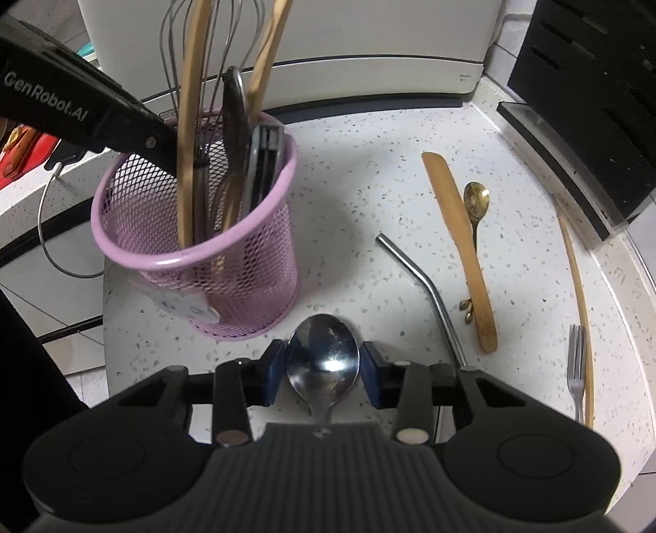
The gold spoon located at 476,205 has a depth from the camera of 0.217 meters.
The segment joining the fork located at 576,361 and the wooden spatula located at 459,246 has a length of 0.130 meters.
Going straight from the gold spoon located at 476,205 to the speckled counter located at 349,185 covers 0.102 meters.
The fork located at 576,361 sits 0.163 meters from the camera.
